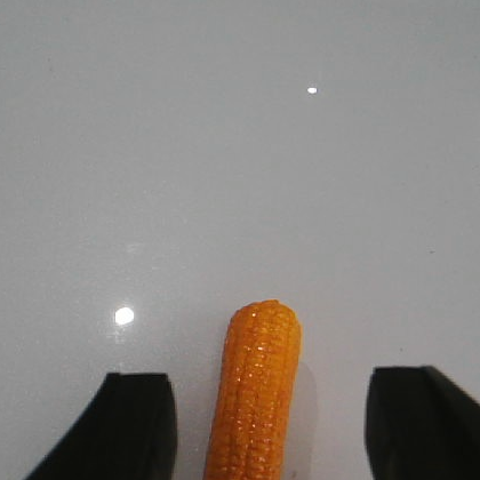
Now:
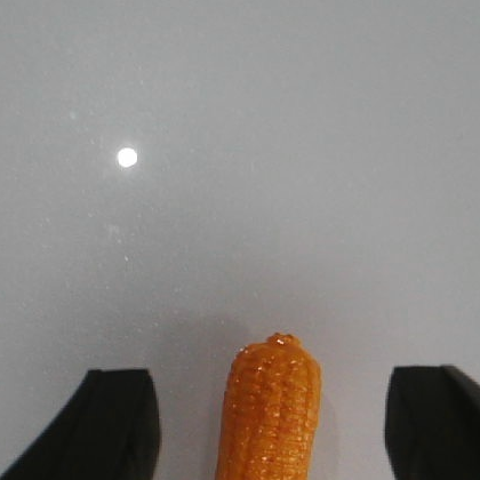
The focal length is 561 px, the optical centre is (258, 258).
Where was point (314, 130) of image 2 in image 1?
[293, 180]
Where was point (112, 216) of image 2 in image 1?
[136, 236]
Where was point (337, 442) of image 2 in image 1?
[318, 396]
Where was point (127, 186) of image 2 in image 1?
[149, 217]
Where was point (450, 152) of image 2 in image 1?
[398, 194]
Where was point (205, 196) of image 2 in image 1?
[209, 222]
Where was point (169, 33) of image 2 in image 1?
[184, 121]
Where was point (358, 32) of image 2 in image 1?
[324, 121]
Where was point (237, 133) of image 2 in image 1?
[234, 182]
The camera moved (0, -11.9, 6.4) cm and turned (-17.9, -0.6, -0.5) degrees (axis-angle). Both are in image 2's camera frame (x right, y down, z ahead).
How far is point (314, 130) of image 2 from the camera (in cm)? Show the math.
In image 1: (293, 180)
Lens distortion: small
Corrected for the turn = (293, 180) rotated by (17.9, 0.6, 0.5) degrees = (304, -13)
Parallax in y = -13 − 130 = -143 px
Pixels from centre = -13 − 258 = -271 px
Depth = (focal length × move down − pixels from centre × move ahead) / parallax = (561 × (-11.9) − (-271) × 6.4) / (-143) = (-6675.9 − (-1734.4)) / (-143) = -4941.5 / (-143) = 34.6 cm
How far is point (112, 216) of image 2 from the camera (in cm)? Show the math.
In image 1: (136, 236)
Lens distortion: small
Corrected for the turn = (136, 236) rotated by (17.9, 0.6, 0.5) degrees = (136, 51)
Parallax in y = 51 − 216 = -165 px
Pixels from centre = 51 − 258 = -207 px
Depth = (focal length × move down − pixels from centre × move ahead) / parallax = (561 × (-11.9) − (-207) × 6.4) / (-165) = (-6675.9 − (-1324.8)) / (-165) = -5351.1 / (-165) = 32.4 cm
